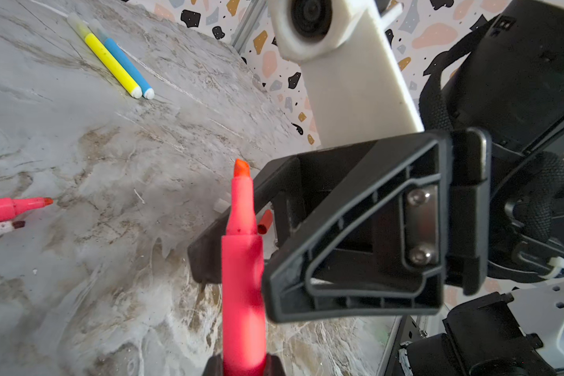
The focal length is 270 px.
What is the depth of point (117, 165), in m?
0.277
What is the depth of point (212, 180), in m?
0.358
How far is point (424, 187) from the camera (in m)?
0.097
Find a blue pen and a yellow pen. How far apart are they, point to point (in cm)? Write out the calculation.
Blue pen: pixel (101, 34), depth ≈ 37.6 cm
Yellow pen: pixel (111, 64), depth ≈ 34.9 cm
Offset in the image plane ≈ 6.1 cm
Depth offset = 37.6 - 34.9 = 2.7 cm
Total distance = sqrt(offset in the image plane^2 + depth offset^2) = sqrt(6.1^2 + 2.7^2) = 6.7 cm
